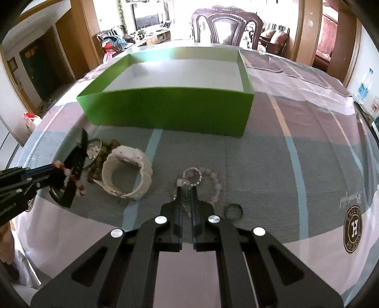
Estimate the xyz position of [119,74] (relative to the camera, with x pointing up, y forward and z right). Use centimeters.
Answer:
(19.1, 28.2, -16.3)

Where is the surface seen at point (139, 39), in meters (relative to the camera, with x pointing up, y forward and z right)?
(2.753, 2.537, -1.145)

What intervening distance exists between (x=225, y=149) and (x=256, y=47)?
89.5 cm

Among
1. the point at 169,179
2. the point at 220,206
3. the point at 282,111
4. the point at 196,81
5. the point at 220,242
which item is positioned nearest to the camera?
the point at 220,242

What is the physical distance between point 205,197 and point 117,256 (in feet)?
0.39

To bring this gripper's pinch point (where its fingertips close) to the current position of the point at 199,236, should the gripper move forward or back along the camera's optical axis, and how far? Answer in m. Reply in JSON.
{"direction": "back", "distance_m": 0.060}

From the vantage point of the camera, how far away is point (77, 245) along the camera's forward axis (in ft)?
0.40

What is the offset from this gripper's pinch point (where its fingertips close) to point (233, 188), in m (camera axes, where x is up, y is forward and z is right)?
(-0.002, 0.029, 0.052)

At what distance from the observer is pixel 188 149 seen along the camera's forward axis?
0.19 metres

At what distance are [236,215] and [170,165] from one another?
99 millimetres

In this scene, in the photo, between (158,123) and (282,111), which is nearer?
(158,123)

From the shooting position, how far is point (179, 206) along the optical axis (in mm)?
93

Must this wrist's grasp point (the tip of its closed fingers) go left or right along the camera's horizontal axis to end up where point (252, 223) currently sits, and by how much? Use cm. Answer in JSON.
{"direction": "right", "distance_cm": 6.9}

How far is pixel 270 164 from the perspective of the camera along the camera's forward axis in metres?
0.17

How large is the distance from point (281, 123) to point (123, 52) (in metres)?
0.80

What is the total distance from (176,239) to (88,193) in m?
0.17

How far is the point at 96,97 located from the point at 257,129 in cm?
25.4

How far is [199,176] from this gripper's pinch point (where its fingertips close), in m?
0.04

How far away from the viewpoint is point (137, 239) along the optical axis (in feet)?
0.20

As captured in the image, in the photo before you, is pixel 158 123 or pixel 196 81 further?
pixel 196 81

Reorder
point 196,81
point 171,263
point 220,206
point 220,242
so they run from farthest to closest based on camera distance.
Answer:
1. point 196,81
2. point 220,206
3. point 171,263
4. point 220,242

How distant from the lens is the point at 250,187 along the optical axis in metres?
0.16

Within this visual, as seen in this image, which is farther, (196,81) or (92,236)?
(196,81)

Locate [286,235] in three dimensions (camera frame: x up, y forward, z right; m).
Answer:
(-0.092, 0.117, 0.113)

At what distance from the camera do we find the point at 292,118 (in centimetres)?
21.8

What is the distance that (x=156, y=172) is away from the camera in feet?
0.58

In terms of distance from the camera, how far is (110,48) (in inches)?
79.57
